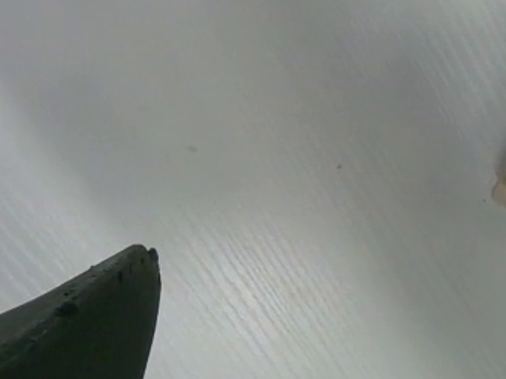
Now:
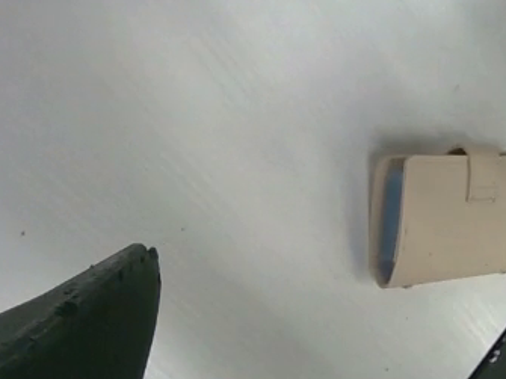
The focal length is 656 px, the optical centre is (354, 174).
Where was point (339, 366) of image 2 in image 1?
out of view
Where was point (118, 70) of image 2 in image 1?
[468, 18]
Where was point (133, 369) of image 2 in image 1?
on the gripper
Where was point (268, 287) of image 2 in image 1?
out of view
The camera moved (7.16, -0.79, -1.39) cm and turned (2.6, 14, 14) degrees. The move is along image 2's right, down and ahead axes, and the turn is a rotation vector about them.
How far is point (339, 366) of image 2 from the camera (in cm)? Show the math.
In image 1: out of view, so can't triangulate
Depth by eye ≈ 36.6 cm
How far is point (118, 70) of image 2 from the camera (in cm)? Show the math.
In image 1: (468, 18)
Lens distortion: small
Without the rotation = (468, 18) rotated by (-2.6, -14, -14) degrees = (271, 47)
Shift in x = 271 - 118 = 153 px
Pixels from centre = 271 - 354 = -83 px
Depth = (focal length · move right - pixels from centre · move ahead) / shift = (656 · 7.16 - (-83) · (-1.39)) / 153 = (4696.96 - 115.37) / 153 = 4581.59 / 153 = 29.9 cm
